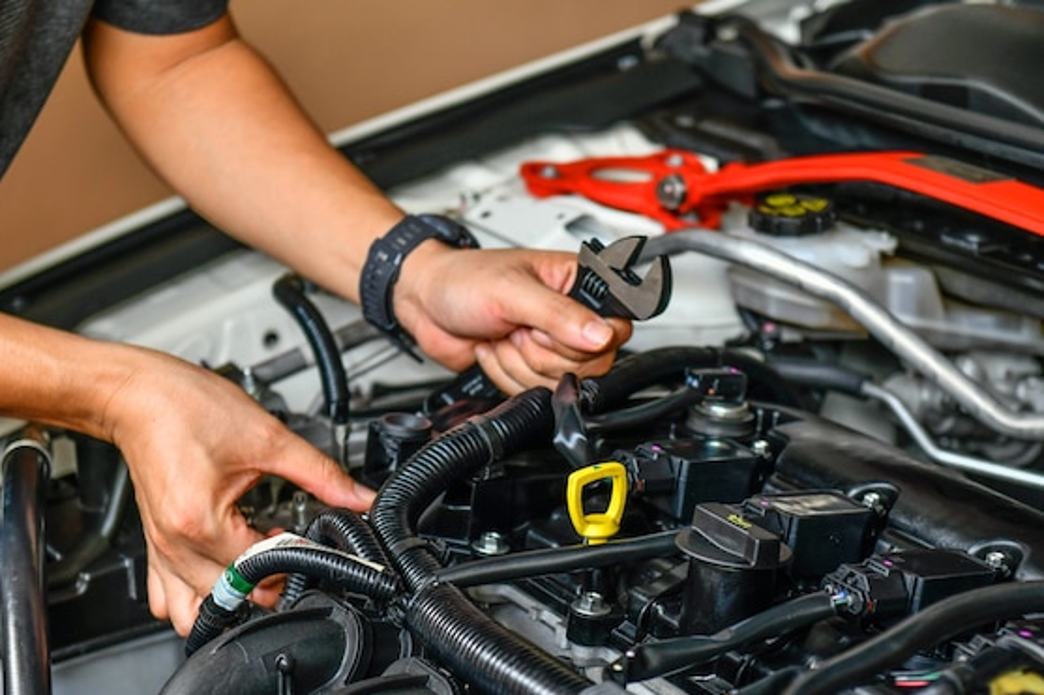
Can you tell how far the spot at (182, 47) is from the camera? Looks like 1.62 metres.
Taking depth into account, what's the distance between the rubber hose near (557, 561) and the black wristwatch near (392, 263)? 0.39 metres or so.
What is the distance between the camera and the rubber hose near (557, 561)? It's about 1.16 metres away.
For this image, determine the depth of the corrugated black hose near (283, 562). Around 1.19 metres.
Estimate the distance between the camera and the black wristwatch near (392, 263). The black wristwatch near (392, 263) sits about 1.50 metres away.
